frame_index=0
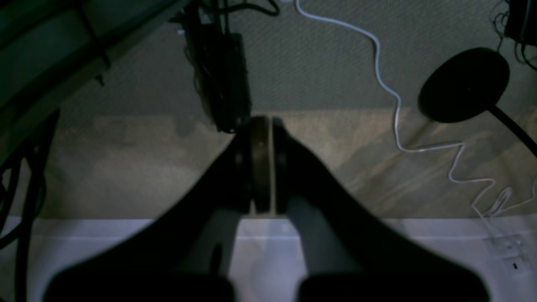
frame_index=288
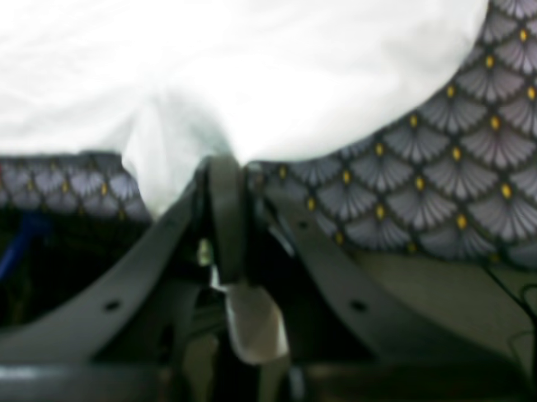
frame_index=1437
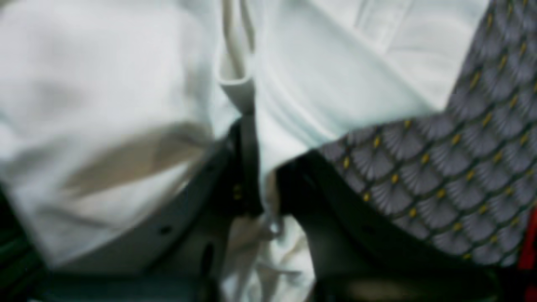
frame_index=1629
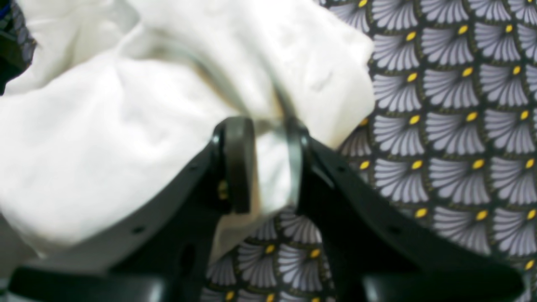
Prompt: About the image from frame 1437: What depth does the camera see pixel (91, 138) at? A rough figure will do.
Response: 11 cm

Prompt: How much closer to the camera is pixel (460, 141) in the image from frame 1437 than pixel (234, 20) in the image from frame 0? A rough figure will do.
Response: 6 cm

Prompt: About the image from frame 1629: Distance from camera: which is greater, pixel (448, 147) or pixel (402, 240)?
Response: pixel (448, 147)

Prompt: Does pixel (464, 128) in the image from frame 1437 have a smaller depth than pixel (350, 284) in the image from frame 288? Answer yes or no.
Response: no

